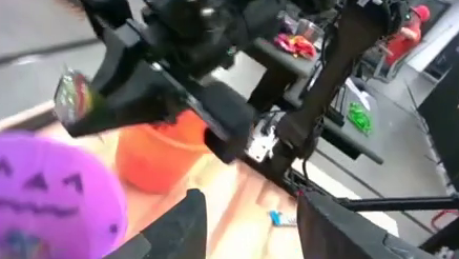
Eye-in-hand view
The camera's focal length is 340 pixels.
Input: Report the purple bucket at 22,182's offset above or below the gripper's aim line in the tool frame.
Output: 11.3 cm down
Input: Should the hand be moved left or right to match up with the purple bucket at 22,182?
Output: left
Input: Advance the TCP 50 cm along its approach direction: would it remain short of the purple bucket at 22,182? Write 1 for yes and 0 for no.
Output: 0
